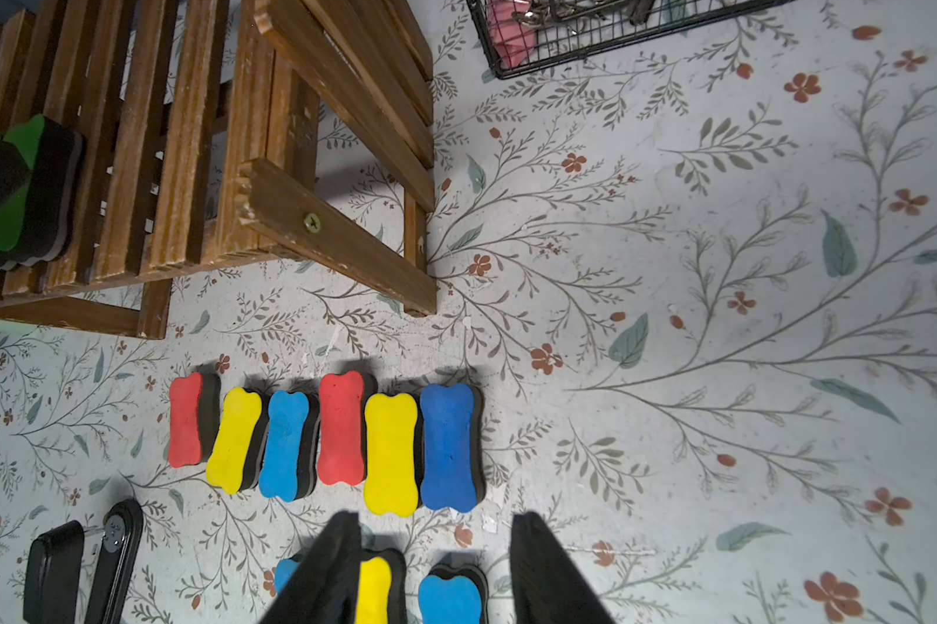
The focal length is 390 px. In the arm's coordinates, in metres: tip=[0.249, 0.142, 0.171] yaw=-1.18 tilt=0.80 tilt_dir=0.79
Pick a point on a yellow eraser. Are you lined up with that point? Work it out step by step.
Yellow eraser: at (392, 412)
Going straight down, the gripper lands at: (540, 464)
Error right in the image: about -0.092 m
Error up in the image: about 0.028 m
Image right, in the arm's axes = (cos(yaw), sin(yaw)) = (cos(-1.18), sin(-1.18)) = (0.381, -0.925)
Image up, in the arm's axes = (-sin(yaw), cos(yaw)) = (0.925, 0.381)
Move = error right * image right + error up * image up = -0.092 * (0.381, -0.925) + 0.028 * (0.925, 0.381) = (-0.009, 0.096) m
Target = tip + move = (0.249, 0.142) + (-0.009, 0.096) = (0.240, 0.238) m
Distance to move = sqrt((-0.009)^2 + 0.096^2) = 0.096 m
Lined up (within 0.02 m)? 0.096 >= 0.02, so no
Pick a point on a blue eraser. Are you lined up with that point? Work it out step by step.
Blue eraser: at (450, 405)
Going straight down, the gripper lands at: (540, 464)
Error right in the image: about -0.050 m
Error up in the image: about 0.033 m
Image right, in the arm's axes = (cos(yaw), sin(yaw)) = (cos(-1.18), sin(-1.18)) = (0.381, -0.925)
Image up, in the arm's axes = (-sin(yaw), cos(yaw)) = (0.925, 0.381)
Move = error right * image right + error up * image up = -0.050 * (0.381, -0.925) + 0.033 * (0.925, 0.381) = (0.011, 0.059) m
Target = tip + move = (0.249, 0.142) + (0.011, 0.059) = (0.260, 0.201) m
Distance to move = sqrt(0.011^2 + 0.059^2) = 0.060 m
Lined up (within 0.02 m)? 0.060 >= 0.02, so no
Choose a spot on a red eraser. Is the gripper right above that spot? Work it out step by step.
Red eraser: at (345, 391)
Going straight down, the gripper lands at: (540, 464)
Error right in the image: about -0.130 m
Error up in the image: about 0.043 m
Image right, in the arm's axes = (cos(yaw), sin(yaw)) = (cos(-1.18), sin(-1.18)) = (0.381, -0.925)
Image up, in the arm's axes = (-sin(yaw), cos(yaw)) = (0.925, 0.381)
Move = error right * image right + error up * image up = -0.130 * (0.381, -0.925) + 0.043 * (0.925, 0.381) = (-0.010, 0.137) m
Target = tip + move = (0.249, 0.142) + (-0.010, 0.137) = (0.239, 0.279) m
Distance to move = sqrt((-0.010)^2 + 0.137^2) = 0.137 m
Lined up (within 0.02 m)? 0.137 >= 0.02, so no
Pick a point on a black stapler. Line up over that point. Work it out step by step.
Black stapler: at (60, 547)
Going straight down, the gripper lands at: (540, 464)
Error right in the image: about -0.355 m
Error up in the image: about -0.067 m
Image right, in the arm's axes = (cos(yaw), sin(yaw)) = (cos(-1.18), sin(-1.18)) = (0.381, -0.925)
Image up, in the arm's axes = (-sin(yaw), cos(yaw)) = (0.925, 0.381)
Move = error right * image right + error up * image up = -0.355 * (0.381, -0.925) + (-0.067) * (0.925, 0.381) = (-0.197, 0.303) m
Target = tip + move = (0.249, 0.142) + (-0.197, 0.303) = (0.052, 0.445) m
Distance to move = sqrt((-0.197)^2 + 0.303^2) = 0.361 m
Lined up before moving (within 0.02 m)? 0.361 >= 0.02, so no
